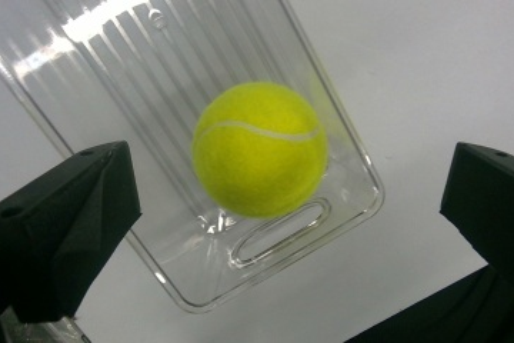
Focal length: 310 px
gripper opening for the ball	2.4 in
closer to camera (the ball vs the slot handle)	the ball
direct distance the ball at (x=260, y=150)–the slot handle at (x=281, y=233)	3.8 in
